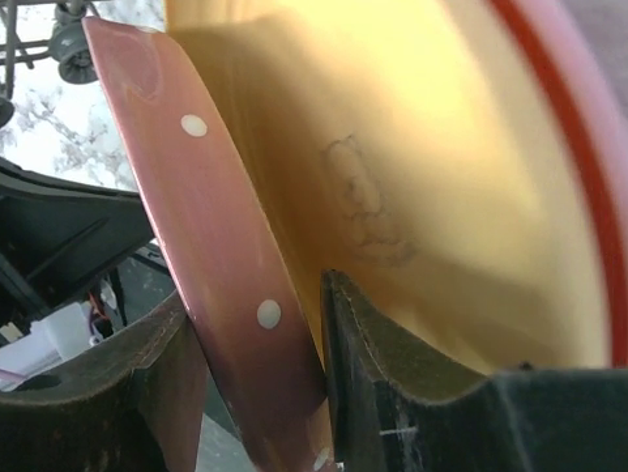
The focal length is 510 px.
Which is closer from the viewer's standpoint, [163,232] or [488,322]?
[163,232]

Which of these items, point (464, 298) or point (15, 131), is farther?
point (15, 131)

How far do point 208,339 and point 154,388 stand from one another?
0.029 metres

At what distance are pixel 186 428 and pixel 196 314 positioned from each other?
23 millimetres

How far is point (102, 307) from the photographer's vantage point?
51.0 centimetres

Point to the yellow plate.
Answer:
(393,134)

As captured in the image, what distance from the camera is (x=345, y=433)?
0.351 feet

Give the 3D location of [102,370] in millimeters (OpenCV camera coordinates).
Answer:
(-32, 21, 77)

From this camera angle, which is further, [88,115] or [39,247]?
[88,115]

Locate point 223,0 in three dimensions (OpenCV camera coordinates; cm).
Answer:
(-2.9, -7.6, 16.1)

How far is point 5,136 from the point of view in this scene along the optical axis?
0.563 meters

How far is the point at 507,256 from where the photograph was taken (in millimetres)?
136

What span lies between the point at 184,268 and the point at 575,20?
4.45 inches

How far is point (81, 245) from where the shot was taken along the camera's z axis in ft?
0.841

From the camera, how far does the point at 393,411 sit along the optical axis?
5.4 centimetres

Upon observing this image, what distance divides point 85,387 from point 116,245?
0.213m

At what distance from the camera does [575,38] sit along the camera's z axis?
12.6 centimetres

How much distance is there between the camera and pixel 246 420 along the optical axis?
11.4 cm
